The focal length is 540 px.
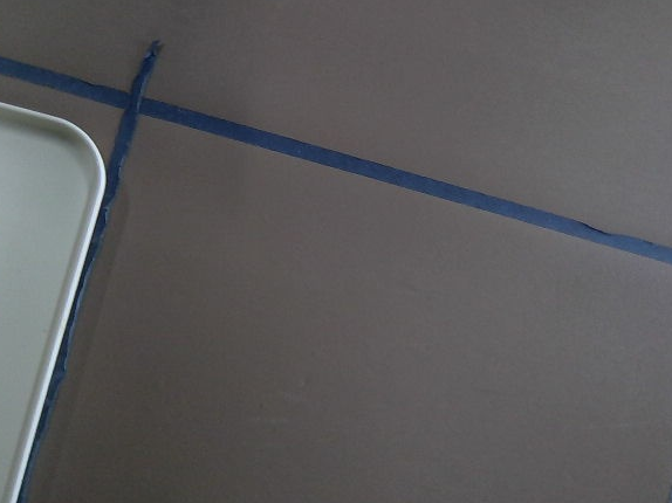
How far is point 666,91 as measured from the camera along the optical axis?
0.359 meters

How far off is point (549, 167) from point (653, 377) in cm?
15.4

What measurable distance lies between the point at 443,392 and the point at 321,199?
142mm

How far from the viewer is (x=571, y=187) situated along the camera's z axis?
352mm

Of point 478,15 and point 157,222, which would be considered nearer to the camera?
point 157,222

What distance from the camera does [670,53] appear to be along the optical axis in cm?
35.9

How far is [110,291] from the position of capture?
1.035 ft

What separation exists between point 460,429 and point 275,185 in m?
0.191

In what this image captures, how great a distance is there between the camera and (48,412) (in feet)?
1.022

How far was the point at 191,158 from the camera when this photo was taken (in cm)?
32.0

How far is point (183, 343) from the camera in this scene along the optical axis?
1.055ft

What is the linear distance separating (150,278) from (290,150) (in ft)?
0.371

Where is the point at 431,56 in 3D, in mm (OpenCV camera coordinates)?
(59, -121, 338)

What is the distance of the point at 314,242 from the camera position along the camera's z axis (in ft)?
1.085

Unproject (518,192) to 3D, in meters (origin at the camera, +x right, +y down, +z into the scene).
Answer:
(0.115, -0.037, 0.347)

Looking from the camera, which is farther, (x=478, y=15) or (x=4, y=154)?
(x=478, y=15)

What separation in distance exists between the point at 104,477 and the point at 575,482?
0.292 metres

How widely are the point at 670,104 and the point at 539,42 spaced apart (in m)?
0.098

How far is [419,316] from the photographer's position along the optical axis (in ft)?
1.116

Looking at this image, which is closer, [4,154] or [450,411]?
[4,154]

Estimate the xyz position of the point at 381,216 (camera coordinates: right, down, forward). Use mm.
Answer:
(28, -21, 336)
